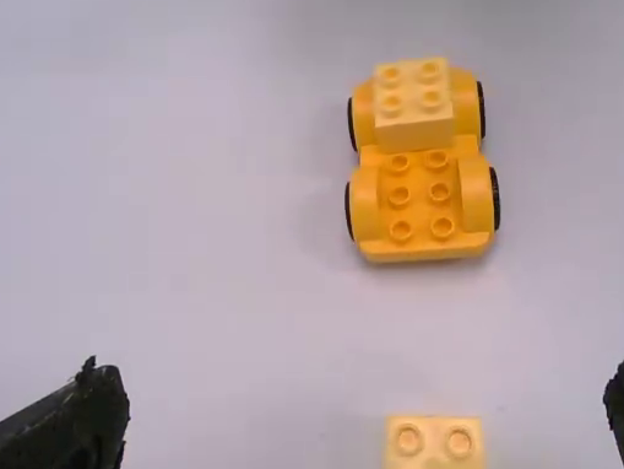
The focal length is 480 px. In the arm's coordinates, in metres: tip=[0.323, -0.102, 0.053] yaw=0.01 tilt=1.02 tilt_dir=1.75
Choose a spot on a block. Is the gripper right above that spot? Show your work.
Block: at (433, 463)
Spot straight below the gripper: (415, 436)
Error right in the image ≈ 0.005 m
Error up in the image ≈ -0.008 m
Image right, in the arm's axes = (cos(yaw), sin(yaw)) = (cos(0.01), sin(0.01)) = (1.000, 0.010)
Image up, in the arm's axes = (-sin(yaw), cos(yaw)) = (-0.010, 1.000)
Move = error right × image right + error up × image up = 0.005 × (1.000, 0.010) + (-0.008) × (-0.010, 1.000) = (0.005, -0.008) m
New position = tip + move = (0.323, -0.102) + (0.005, -0.008) = (0.328, -0.110) m
Length of the move = √(0.005² + (-0.008)²) = 0.009 m
Lined up (within 0.02 m)? 0.009 < 0.02, so yes
